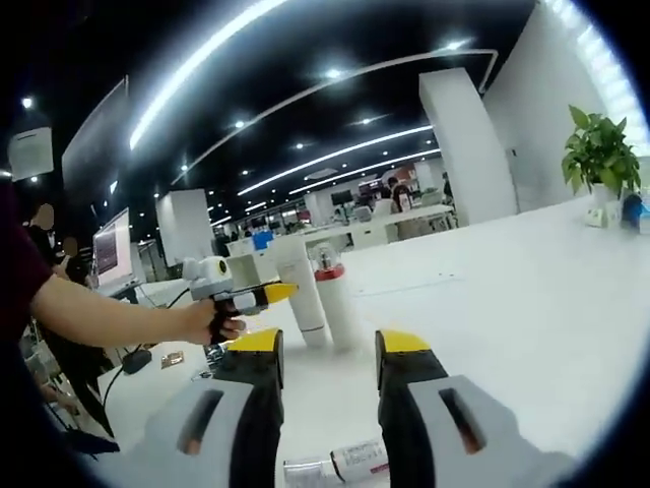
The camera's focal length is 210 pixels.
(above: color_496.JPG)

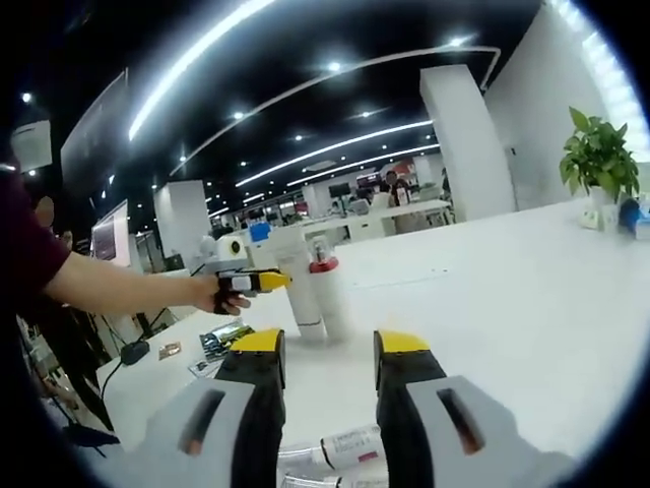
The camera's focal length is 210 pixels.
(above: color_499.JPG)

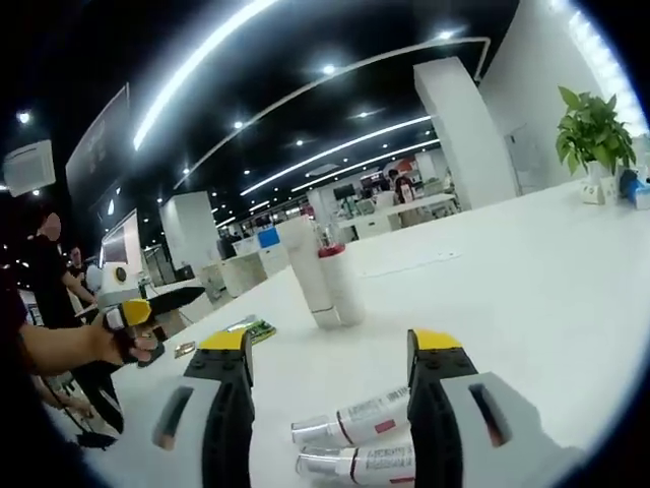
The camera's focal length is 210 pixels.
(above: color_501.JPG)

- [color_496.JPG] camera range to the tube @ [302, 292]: 12 in
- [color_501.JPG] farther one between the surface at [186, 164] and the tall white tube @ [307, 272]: the surface at [186, 164]
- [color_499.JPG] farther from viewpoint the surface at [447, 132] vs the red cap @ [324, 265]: the surface at [447, 132]
